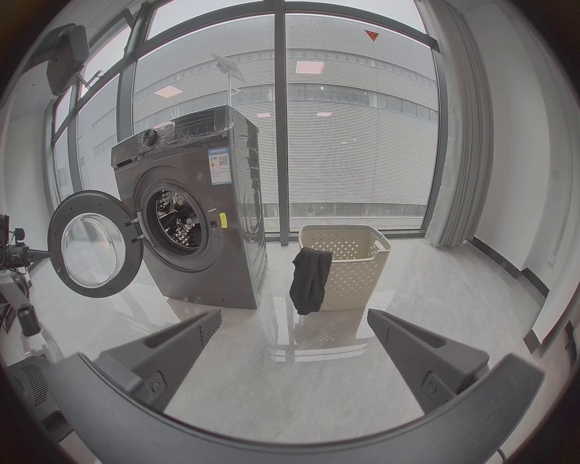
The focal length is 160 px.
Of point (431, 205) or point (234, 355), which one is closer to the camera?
point (234, 355)

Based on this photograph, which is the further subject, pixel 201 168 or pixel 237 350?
pixel 237 350

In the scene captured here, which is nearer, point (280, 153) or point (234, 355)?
point (234, 355)

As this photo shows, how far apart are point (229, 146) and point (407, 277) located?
1179mm

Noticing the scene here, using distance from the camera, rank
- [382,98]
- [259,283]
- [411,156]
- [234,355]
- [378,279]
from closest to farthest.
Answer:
[234,355] → [378,279] → [259,283] → [382,98] → [411,156]

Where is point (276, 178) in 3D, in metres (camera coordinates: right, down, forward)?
(-0.109, -0.404, 1.168)

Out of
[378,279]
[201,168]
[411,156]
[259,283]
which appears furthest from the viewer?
[411,156]

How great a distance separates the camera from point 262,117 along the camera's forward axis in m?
0.963

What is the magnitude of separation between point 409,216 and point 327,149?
106.3 centimetres

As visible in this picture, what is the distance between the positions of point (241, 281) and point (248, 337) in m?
0.252

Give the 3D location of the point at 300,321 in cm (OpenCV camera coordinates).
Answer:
(4.4, 41.3, 66.0)

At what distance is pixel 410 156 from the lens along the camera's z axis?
110.0cm

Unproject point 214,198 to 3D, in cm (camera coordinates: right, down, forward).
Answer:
(-24.4, -10.7, 46.8)

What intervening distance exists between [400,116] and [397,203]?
78.9 centimetres

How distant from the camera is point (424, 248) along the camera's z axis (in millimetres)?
1163

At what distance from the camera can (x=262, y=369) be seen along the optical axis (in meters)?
0.461

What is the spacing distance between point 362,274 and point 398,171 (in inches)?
44.42

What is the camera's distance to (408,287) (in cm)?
78.2

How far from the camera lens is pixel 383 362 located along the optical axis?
44.1 centimetres

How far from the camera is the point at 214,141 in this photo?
1.284 ft

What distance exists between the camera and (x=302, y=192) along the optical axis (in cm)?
126.5

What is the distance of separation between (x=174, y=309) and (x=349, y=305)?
2.994 feet

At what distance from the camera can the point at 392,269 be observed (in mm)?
946
